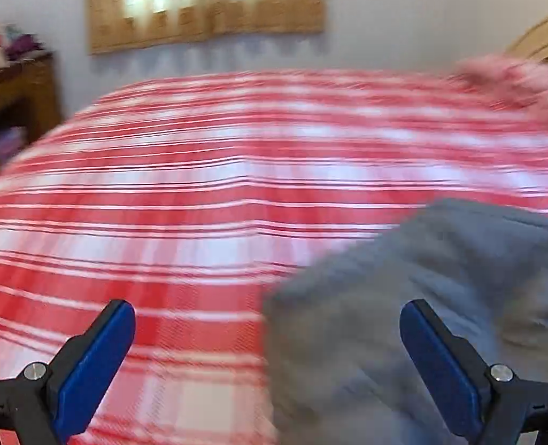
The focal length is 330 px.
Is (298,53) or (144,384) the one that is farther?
(298,53)

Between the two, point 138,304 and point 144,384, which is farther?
point 138,304

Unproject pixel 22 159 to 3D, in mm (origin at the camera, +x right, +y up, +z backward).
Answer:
(-589, 141, -607)

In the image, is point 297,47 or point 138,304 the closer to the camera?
point 138,304

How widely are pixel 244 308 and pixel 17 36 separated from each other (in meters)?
2.314

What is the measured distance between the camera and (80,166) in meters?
0.555

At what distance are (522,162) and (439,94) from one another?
19.86 inches

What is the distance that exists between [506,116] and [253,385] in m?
1.018

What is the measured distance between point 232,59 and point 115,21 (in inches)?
30.40

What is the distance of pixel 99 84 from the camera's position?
1802 mm

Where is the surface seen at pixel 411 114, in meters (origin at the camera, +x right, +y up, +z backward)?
(0.348, 0.267, -0.753)

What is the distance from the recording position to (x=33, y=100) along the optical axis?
1511 millimetres

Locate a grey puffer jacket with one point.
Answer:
(490, 293)

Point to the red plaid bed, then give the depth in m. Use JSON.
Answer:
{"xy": [210, 170], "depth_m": 0.522}

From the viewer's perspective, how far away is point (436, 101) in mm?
873

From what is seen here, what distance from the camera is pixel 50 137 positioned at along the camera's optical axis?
2.341ft

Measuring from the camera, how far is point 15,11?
1.375 metres

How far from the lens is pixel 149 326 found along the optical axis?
0.282 m

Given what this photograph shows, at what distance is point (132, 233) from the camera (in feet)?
1.288
